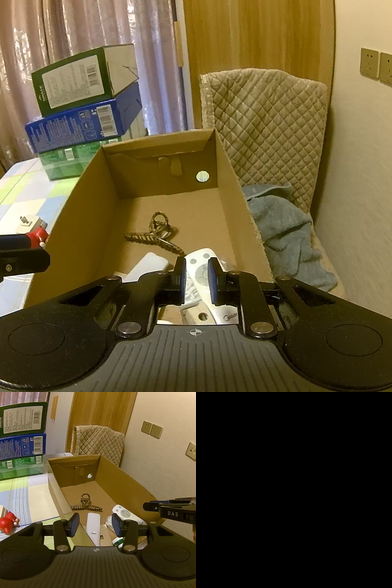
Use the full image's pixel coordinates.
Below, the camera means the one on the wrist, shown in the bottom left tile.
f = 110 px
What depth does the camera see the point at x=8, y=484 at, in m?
Approximately 0.371 m.
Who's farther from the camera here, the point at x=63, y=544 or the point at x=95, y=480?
The point at x=95, y=480.
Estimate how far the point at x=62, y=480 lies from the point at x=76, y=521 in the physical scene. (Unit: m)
Approximately 0.317 m.
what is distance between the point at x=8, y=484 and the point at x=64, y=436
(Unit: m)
Approximately 0.467 m.
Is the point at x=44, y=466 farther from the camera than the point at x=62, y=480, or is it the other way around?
The point at x=44, y=466.
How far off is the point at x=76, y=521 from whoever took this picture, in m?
Approximately 0.124 m.
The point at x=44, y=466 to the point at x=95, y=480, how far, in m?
Approximately 0.264 m.
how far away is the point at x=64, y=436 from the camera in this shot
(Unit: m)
Approximately 0.666 m.
